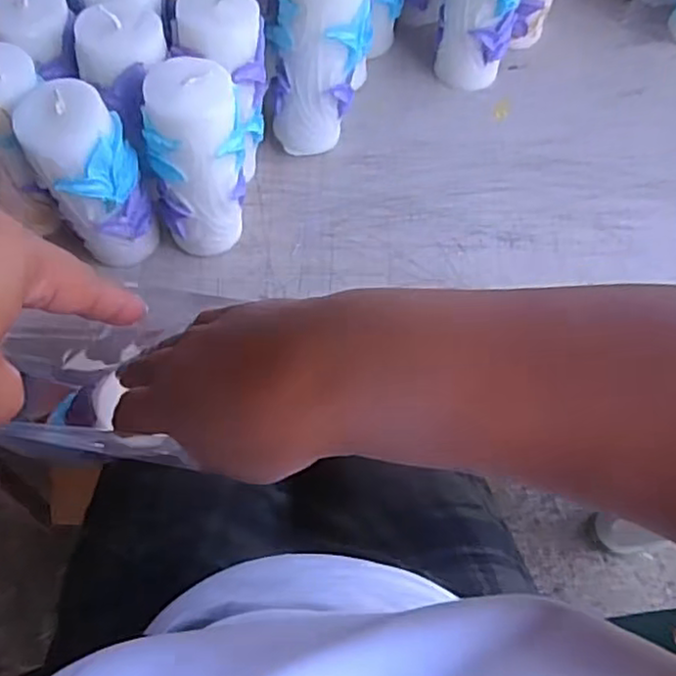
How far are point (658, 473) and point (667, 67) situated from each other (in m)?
0.461

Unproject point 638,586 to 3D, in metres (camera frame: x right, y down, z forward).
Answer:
(0.477, 0.398, 1.075)

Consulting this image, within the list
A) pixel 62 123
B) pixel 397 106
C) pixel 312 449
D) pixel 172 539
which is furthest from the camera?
pixel 397 106

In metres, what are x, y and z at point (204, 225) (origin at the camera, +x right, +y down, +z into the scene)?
(-0.081, -0.067, 0.411)

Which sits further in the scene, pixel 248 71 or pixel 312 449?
pixel 248 71

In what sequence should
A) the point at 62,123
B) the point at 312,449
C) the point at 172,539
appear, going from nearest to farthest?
the point at 312,449 → the point at 62,123 → the point at 172,539

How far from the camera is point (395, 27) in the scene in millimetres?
543

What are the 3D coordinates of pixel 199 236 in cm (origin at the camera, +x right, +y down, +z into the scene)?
(-8.6, -6.2, 41.8)

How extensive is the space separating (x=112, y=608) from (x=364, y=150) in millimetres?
351

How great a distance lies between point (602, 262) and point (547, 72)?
0.173 meters

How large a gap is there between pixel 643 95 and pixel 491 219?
176mm

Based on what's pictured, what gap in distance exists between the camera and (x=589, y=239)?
0.460m

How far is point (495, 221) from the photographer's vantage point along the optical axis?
461 millimetres

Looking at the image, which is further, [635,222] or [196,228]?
[635,222]

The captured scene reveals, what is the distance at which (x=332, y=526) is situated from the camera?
1.604 ft

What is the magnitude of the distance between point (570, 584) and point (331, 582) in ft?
2.818

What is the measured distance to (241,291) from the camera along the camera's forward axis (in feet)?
1.391

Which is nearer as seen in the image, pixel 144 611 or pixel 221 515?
pixel 144 611

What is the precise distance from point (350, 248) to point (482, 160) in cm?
12.2

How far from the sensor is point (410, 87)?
519mm

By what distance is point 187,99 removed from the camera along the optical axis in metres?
0.348

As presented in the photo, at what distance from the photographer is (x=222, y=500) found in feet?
1.611

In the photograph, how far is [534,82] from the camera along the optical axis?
530mm
